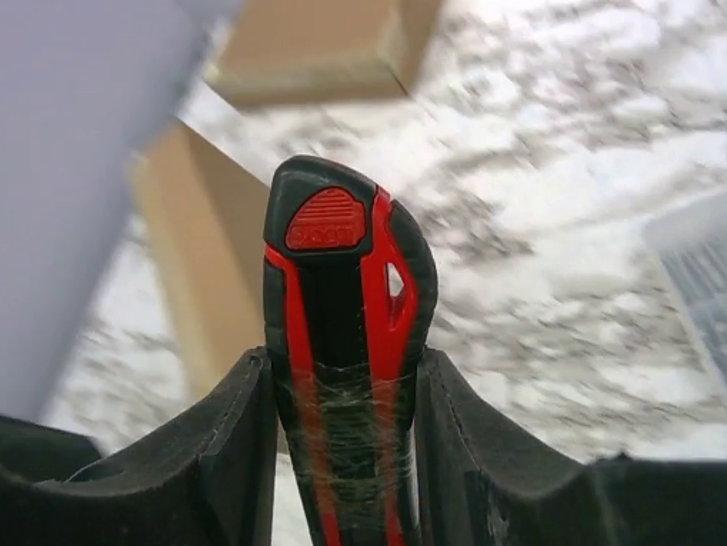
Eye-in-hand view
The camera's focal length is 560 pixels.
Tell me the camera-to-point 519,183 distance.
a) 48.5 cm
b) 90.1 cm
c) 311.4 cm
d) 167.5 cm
a
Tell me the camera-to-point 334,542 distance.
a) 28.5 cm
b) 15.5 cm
b
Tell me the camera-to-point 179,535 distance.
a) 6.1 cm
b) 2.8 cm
a
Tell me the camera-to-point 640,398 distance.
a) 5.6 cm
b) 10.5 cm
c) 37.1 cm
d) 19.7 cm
c
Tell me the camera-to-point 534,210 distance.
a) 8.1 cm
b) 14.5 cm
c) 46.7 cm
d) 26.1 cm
c
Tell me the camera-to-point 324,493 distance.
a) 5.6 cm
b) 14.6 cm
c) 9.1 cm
b
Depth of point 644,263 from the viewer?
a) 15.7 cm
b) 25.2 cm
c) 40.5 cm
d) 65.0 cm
c
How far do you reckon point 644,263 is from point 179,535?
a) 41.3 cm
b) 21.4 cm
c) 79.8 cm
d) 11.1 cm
a
